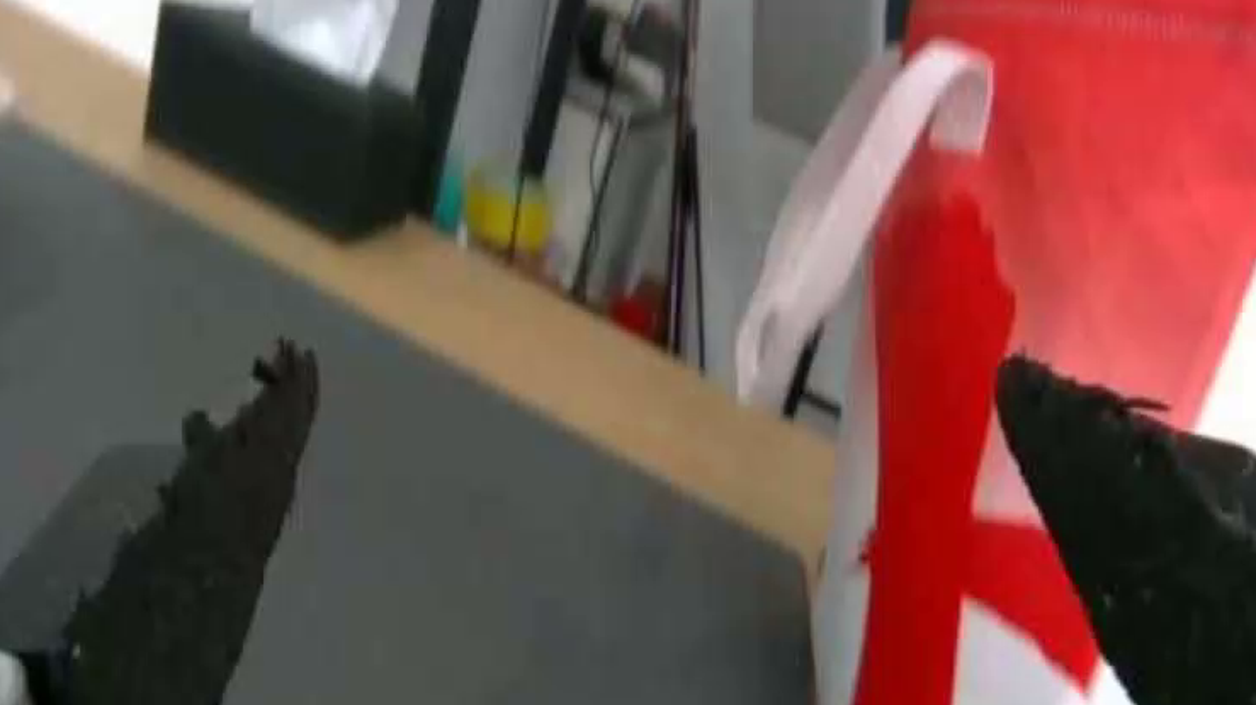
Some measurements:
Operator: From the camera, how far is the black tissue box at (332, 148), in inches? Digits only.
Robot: 28.1
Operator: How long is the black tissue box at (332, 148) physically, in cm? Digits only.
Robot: 33.0
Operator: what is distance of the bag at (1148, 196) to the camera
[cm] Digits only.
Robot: 20.9
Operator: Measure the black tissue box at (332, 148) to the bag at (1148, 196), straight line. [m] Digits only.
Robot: 0.635
